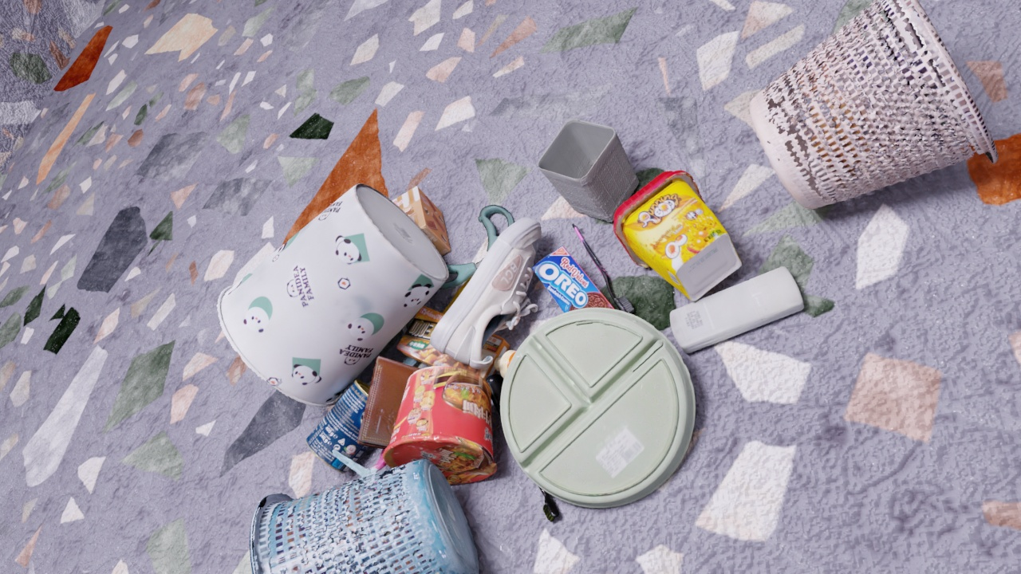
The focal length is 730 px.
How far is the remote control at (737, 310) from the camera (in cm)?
86.0
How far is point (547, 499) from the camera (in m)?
0.897
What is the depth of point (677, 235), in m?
0.832
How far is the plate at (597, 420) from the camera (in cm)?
83.6
